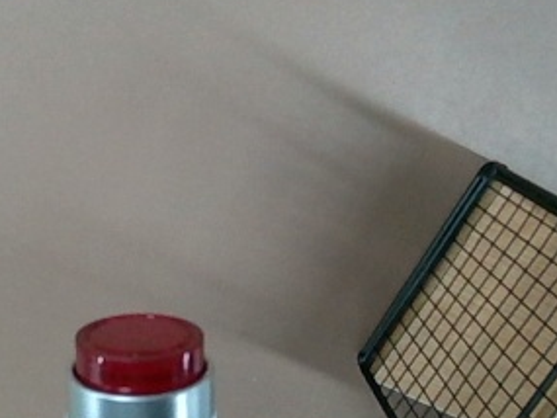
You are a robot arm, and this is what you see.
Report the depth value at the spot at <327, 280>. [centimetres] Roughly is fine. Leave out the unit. 49
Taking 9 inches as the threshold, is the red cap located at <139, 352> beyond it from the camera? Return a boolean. False
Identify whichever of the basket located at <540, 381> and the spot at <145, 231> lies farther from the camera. spot at <145, 231>
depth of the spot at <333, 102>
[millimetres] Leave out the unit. 457
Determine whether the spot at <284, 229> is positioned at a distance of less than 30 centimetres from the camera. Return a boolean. False
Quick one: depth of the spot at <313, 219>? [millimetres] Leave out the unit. 479
